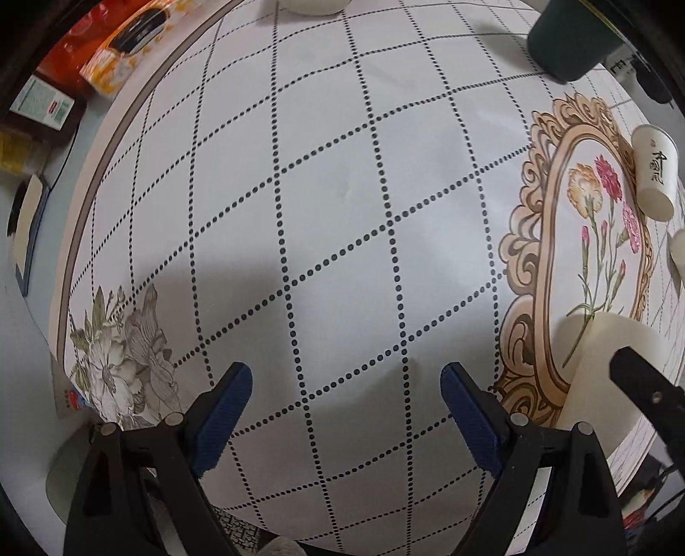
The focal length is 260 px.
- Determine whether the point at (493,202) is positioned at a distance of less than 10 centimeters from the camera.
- no
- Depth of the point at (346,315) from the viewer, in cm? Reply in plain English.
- I'd estimate 14.3 centimeters.
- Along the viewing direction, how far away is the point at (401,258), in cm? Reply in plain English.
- Close to 14.0 centimeters.
